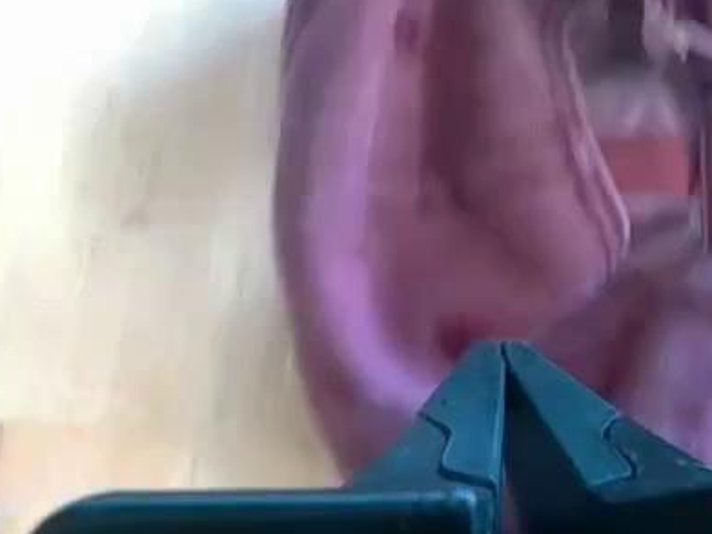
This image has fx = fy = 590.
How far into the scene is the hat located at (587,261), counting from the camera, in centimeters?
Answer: 13.8 centimeters
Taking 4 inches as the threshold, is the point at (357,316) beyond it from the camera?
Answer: yes
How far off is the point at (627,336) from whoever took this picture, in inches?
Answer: 5.3 inches
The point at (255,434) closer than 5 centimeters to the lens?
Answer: no
